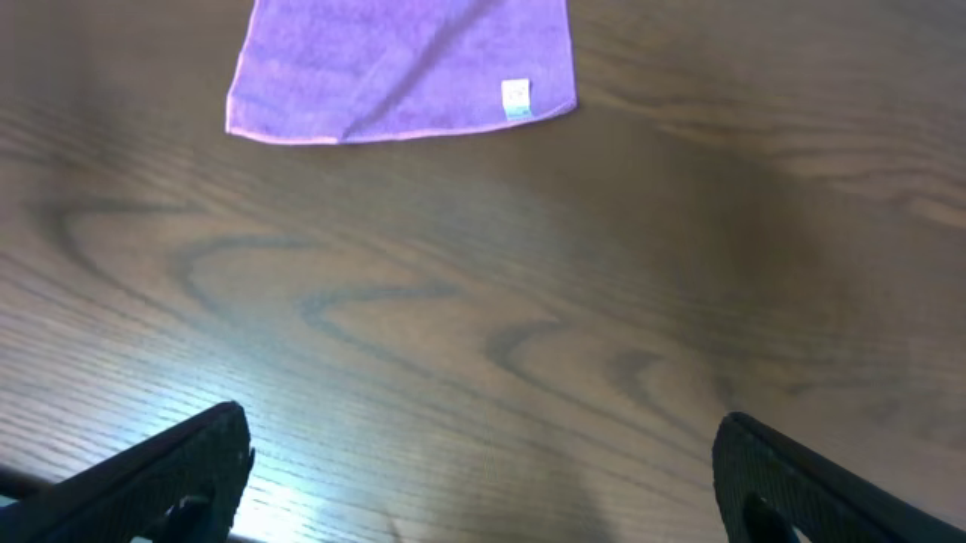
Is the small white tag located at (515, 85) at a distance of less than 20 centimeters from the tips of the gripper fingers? No.
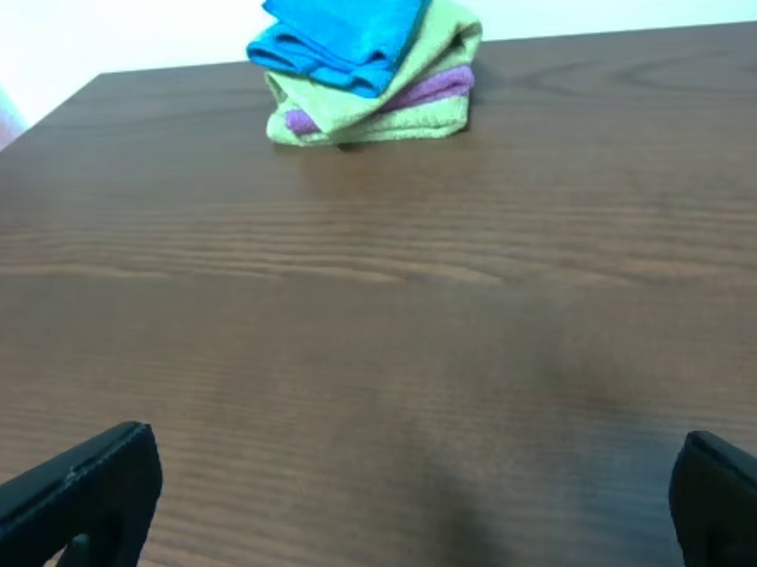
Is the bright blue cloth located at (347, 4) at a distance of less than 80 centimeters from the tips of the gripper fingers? Yes.
